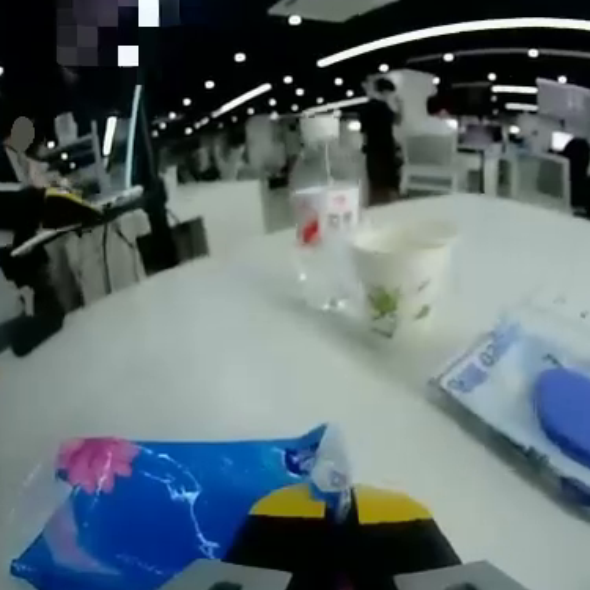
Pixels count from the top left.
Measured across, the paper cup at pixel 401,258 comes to 0.060 m.
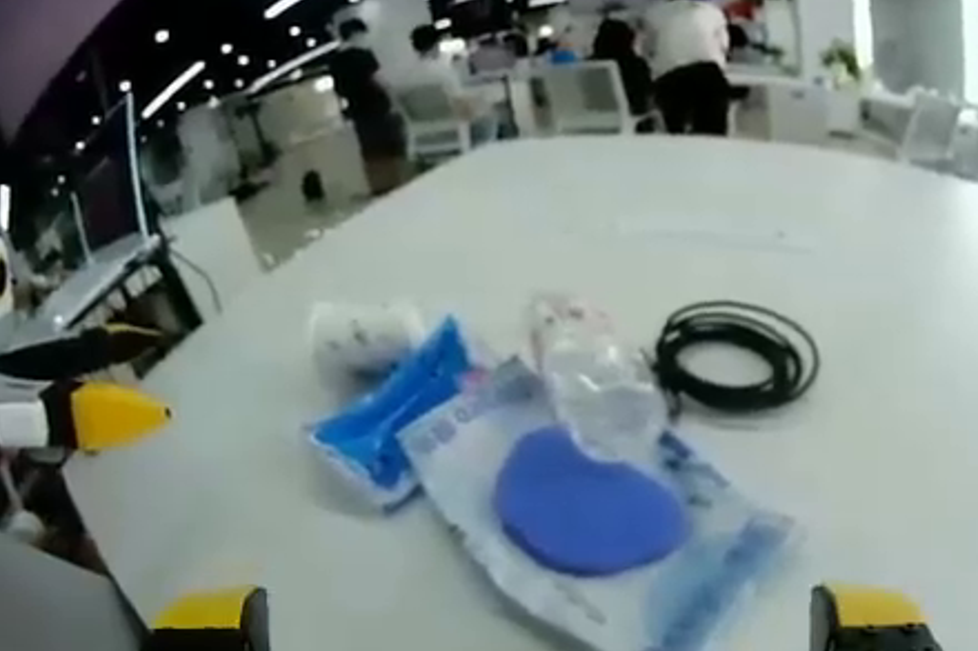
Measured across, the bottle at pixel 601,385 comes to 0.057 m.
